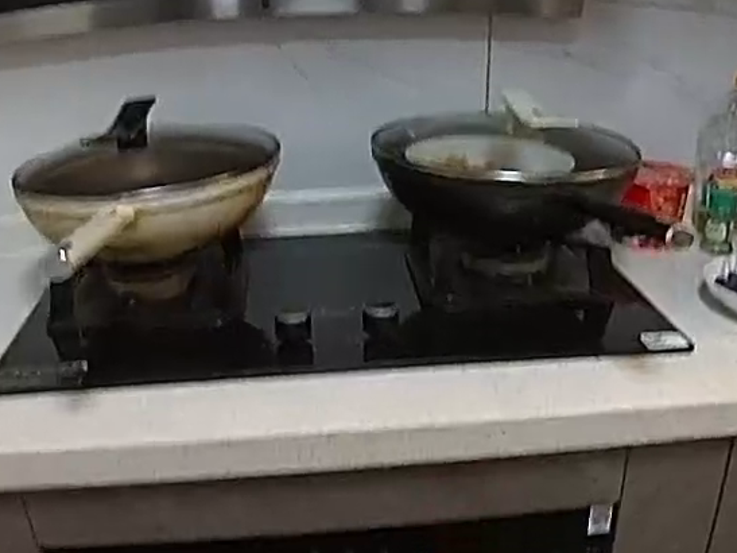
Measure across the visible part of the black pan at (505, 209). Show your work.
Physical size: about 28.0 cm
Edges: (387, 186), (632, 176)
Apparent size = sqrt((632 - 387)^2 + (186 - 176)^2) = 245 px
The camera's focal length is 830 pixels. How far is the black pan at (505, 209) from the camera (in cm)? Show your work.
Distance = focal length * physical size / apparent size = 830 * 28.0 / 245 = 94.9 cm
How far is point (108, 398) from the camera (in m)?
0.76
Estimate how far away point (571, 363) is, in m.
0.85
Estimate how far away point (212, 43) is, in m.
1.08
